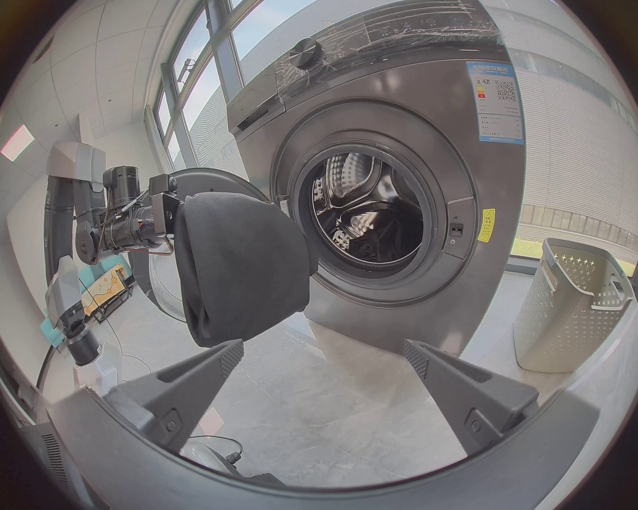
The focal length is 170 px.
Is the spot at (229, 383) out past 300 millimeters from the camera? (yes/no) yes
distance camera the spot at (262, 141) 34 centimeters
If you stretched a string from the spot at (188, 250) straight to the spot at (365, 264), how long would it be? 40 centimeters
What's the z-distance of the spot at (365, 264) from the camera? 46 centimeters
